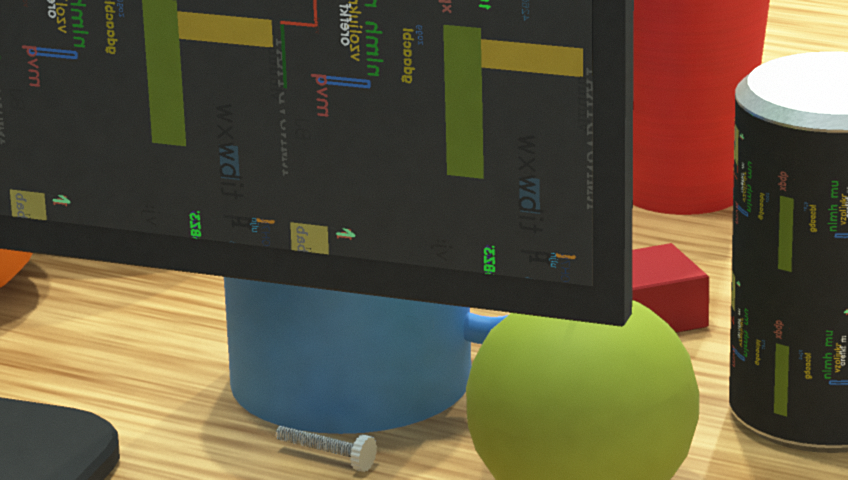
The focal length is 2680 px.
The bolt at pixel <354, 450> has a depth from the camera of 35.2 inches.
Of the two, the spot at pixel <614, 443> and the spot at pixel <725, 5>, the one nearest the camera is the spot at pixel <614, 443>.
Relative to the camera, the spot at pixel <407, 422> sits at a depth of 36.6 inches.
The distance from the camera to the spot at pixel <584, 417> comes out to 32.6 inches.
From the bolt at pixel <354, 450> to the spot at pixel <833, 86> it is 7.8 inches.
